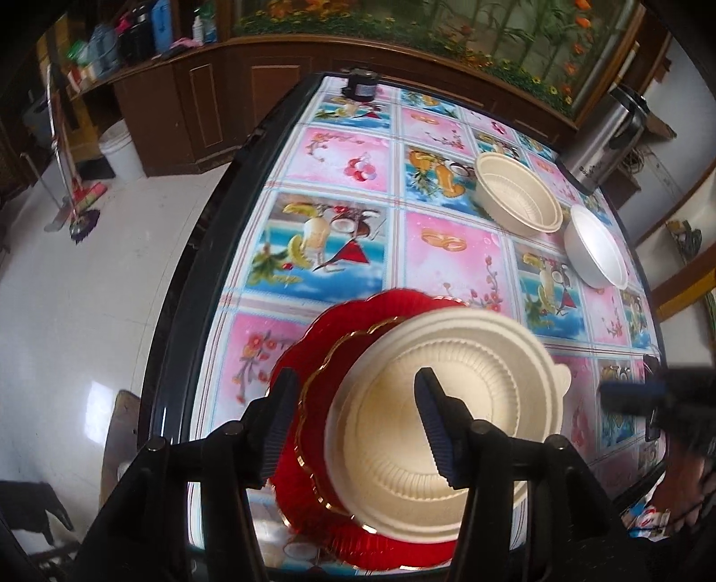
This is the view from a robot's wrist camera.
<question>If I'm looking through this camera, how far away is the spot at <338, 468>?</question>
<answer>126 millimeters</answer>
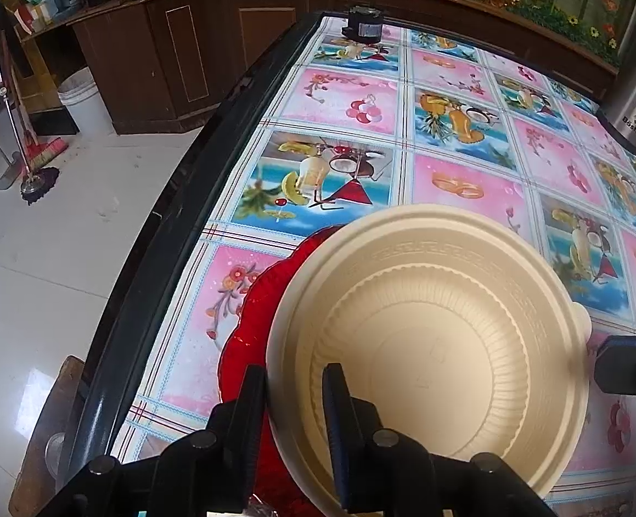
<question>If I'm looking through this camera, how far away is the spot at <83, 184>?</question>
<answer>1321 millimeters</answer>
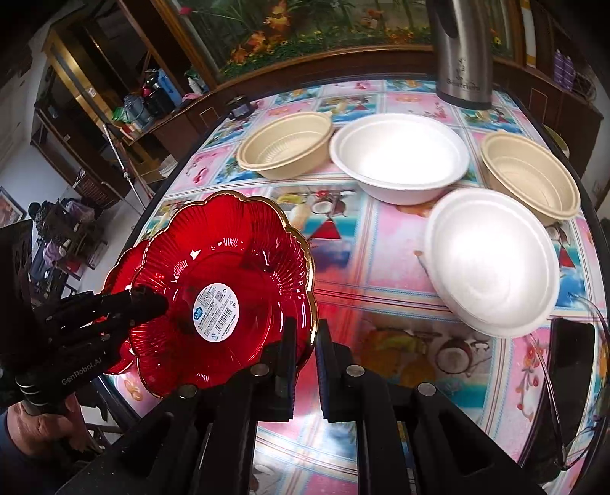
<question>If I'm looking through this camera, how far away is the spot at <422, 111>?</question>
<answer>313 millimeters</answer>
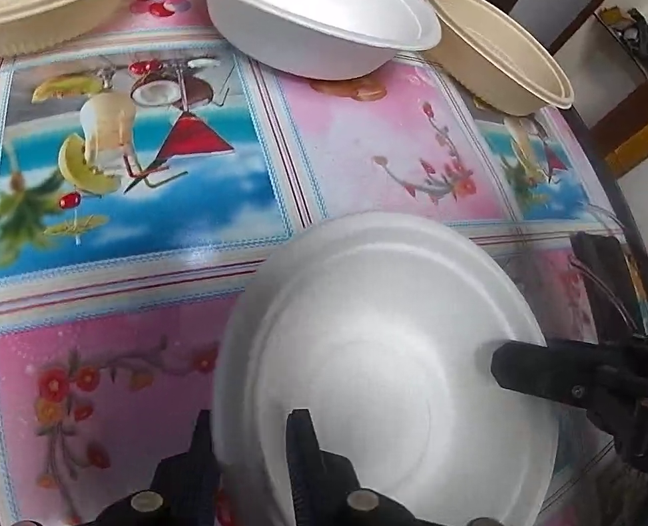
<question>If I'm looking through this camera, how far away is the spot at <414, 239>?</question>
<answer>141 millimeters</answer>
